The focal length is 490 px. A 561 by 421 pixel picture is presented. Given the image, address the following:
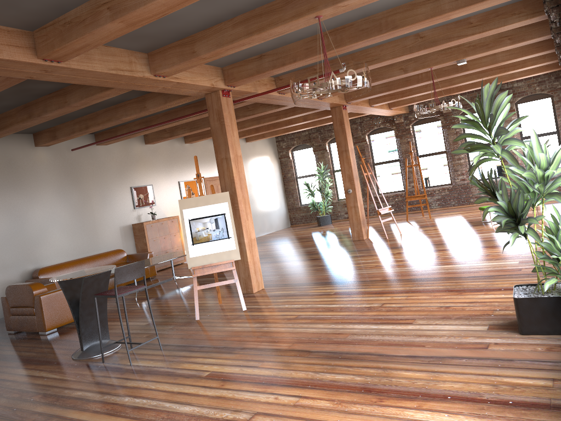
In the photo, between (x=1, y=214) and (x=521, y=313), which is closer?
(x=521, y=313)

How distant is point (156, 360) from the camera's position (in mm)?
4878

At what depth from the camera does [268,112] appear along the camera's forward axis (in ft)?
34.4

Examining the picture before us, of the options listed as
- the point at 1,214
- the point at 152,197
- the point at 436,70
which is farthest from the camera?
the point at 152,197

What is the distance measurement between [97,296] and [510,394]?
3.93 meters

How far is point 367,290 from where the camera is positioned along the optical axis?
630 centimetres

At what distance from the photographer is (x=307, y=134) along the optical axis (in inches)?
666

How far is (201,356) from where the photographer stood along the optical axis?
478 cm

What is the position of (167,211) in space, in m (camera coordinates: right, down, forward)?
(-2.93, 0.62, 12.63)

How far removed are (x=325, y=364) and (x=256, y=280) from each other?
11.2 ft

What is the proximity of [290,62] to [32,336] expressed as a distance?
5.29 meters

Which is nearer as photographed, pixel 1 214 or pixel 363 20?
pixel 363 20

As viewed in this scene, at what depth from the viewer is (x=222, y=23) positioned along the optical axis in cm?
531

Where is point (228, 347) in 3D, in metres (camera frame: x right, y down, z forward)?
(-0.52, 1.61, 4.91)

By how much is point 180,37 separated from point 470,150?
346 cm

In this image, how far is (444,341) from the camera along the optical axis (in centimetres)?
409

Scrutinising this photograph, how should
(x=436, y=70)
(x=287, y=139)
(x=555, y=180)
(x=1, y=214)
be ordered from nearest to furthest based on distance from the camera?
1. (x=555, y=180)
2. (x=1, y=214)
3. (x=436, y=70)
4. (x=287, y=139)

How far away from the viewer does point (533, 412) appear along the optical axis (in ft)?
9.12

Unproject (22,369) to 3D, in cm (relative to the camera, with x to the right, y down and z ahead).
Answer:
(-285, 200, 536)

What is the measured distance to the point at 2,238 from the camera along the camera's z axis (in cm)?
902

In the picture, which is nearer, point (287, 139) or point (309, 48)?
point (309, 48)

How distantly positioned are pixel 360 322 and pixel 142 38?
3.87m

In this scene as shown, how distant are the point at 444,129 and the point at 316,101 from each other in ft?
34.2
